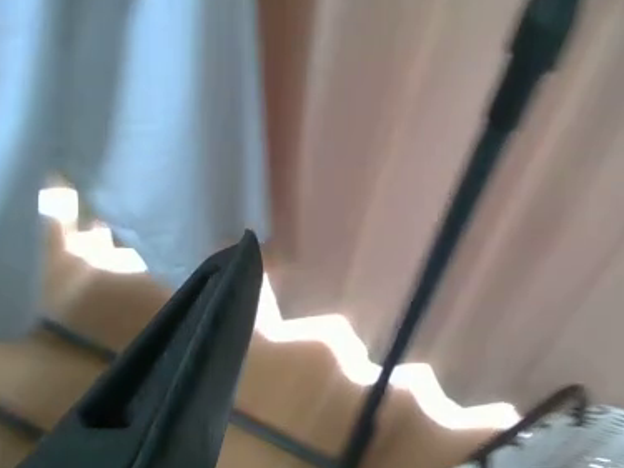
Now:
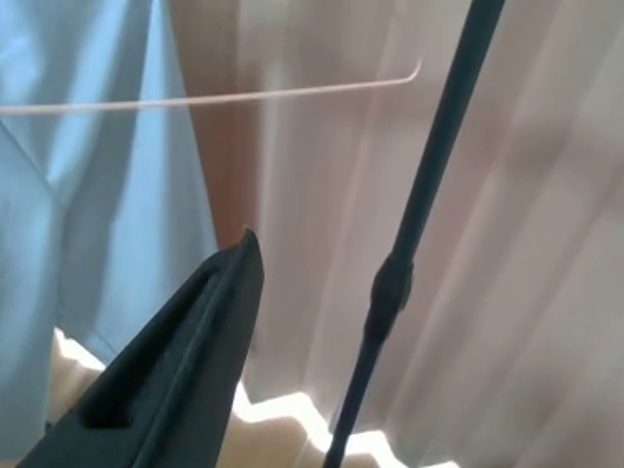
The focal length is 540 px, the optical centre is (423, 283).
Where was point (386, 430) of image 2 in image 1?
[434, 363]
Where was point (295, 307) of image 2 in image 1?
[339, 199]
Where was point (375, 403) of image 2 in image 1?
[422, 329]
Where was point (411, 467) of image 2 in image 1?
[461, 404]
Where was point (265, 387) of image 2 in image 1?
[298, 302]
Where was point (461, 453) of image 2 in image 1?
[518, 392]
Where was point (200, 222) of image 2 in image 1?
[238, 33]
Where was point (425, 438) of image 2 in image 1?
[478, 374]
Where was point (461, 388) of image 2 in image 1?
[530, 312]
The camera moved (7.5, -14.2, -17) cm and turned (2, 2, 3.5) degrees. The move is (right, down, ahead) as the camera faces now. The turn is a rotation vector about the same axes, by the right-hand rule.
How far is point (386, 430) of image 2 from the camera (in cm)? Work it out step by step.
Match in image 1: (434, 363)
Lens distortion: small
Without the rotation = (434, 363) rotated by (-2, -2, -3.5) degrees = (421, 382)
Parallax in y = 382 - 430 = -48 px
Pixels from centre = 382 - 283 = 99 px
Depth = (focal length · move down - pixels from centre · move ahead) / parallax = (540 · (-14.2) - 99 · (-17)) / (-48) = (-7668 - (-1683)) / (-48) = -5985 / (-48) = 124.7 cm
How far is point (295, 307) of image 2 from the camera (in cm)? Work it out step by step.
Match in image 1: (339, 199)
Lens distortion: small
Without the rotation = (339, 199) rotated by (-2, -2, -3.5) degrees = (316, 224)
Parallax in y = 224 - 307 = -83 px
Pixels from centre = 224 - 283 = -59 px
Depth = (focal length · move down - pixels from centre · move ahead) / parallax = (540 · (-14.2) - (-59) · (-17)) / (-83) = (-7668 - 1003) / (-83) = -8671 / (-83) = 104.5 cm
